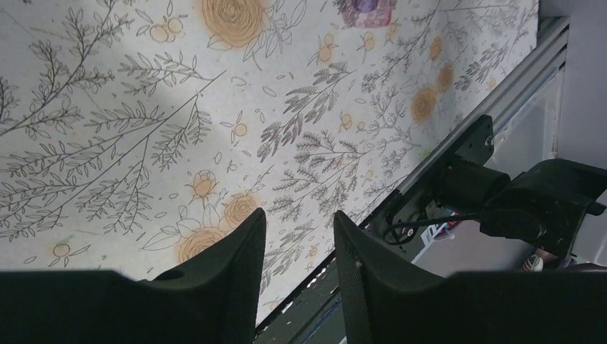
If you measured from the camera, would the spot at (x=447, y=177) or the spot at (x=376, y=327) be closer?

spot at (x=376, y=327)

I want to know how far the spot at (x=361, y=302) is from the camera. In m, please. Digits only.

0.076

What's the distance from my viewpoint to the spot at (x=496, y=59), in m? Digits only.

0.379

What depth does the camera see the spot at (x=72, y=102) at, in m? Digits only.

0.163

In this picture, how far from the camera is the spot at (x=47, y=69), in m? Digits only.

0.153

